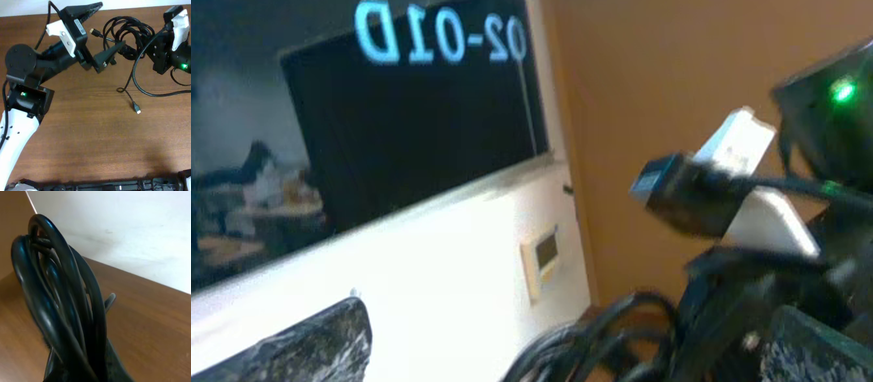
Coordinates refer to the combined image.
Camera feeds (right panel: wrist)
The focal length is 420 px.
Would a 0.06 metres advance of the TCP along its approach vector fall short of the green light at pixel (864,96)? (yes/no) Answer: Yes.
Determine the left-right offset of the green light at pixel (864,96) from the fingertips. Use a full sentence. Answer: With respect to the gripper tips, the lateral displacement of the green light at pixel (864,96) is 13.8 centimetres to the right.
